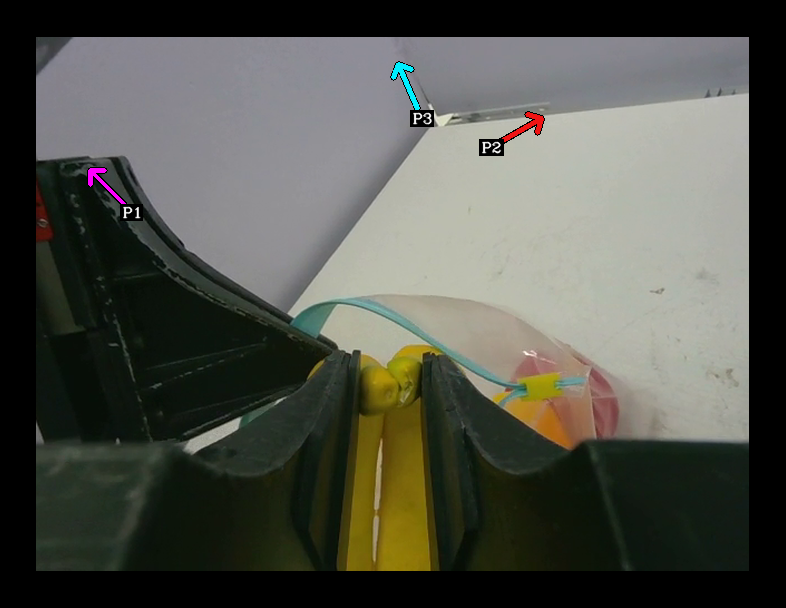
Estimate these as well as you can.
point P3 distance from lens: 777 millimetres
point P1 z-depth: 142 millimetres
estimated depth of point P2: 668 millimetres
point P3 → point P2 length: 261 millimetres
